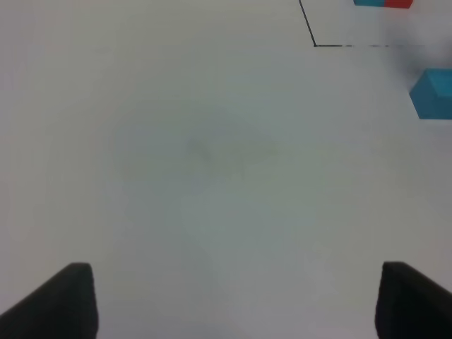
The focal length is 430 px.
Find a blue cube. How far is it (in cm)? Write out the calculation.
Pixel: (432, 94)
Edges: (430, 68), (430, 119)
Span in pixels = 119 - 68 = 51 px
Physical span ≈ 5.3 cm
Depth = focal length × physical span / span in pixels = 430 × 5.3 / 51 = 44.7 cm
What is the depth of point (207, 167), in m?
0.40
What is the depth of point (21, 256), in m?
0.34
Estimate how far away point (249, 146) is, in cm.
42.5
